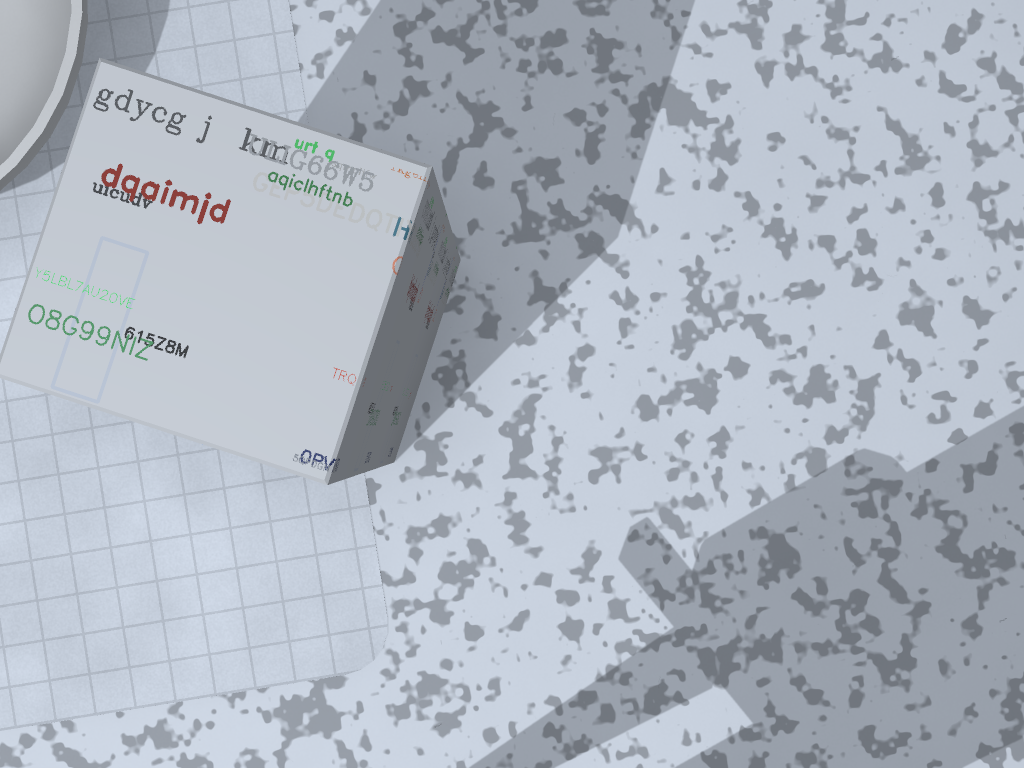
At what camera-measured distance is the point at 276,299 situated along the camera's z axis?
31.6 cm

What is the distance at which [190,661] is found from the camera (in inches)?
19.63

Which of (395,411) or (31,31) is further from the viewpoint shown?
(31,31)

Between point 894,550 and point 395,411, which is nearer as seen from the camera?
point 395,411

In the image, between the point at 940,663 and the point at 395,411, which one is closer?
the point at 395,411

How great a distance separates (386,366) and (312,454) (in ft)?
0.165

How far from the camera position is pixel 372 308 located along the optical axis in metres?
0.316

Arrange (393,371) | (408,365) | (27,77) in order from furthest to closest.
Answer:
1. (27,77)
2. (408,365)
3. (393,371)

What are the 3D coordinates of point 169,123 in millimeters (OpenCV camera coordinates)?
(-67, -51, 317)

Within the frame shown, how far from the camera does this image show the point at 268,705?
0.499 meters

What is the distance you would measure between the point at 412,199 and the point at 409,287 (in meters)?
0.041

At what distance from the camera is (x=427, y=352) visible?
0.486 m

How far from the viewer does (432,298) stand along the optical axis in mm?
434

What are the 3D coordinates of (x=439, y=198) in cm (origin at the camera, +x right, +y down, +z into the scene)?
(-1.6, -4.1, 35.7)

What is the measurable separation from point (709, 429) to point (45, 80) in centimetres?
22.9

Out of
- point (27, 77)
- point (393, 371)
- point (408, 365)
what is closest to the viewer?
point (393, 371)

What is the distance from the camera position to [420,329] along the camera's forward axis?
42.7 cm

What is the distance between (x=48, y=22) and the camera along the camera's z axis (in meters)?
0.489

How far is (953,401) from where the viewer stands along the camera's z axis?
1.645 ft

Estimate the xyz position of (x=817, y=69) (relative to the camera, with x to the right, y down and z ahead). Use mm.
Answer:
(95, -98, 504)

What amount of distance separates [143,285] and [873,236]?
0.264 meters

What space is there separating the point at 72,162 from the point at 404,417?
0.179 metres

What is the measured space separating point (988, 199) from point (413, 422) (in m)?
0.192
